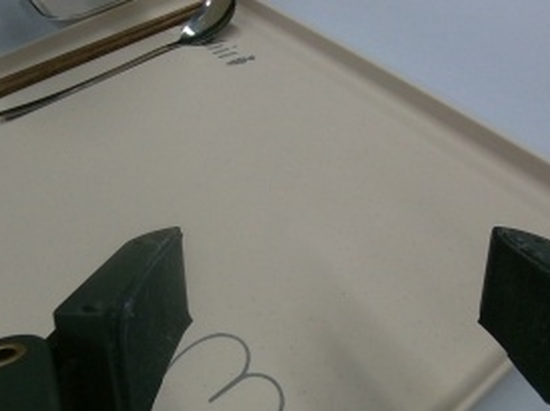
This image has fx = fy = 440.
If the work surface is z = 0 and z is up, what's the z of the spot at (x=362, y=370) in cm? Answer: roughly 0.0 cm
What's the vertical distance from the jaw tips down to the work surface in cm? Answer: roughly 6.9 cm
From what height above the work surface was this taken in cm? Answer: roughly 16.3 cm
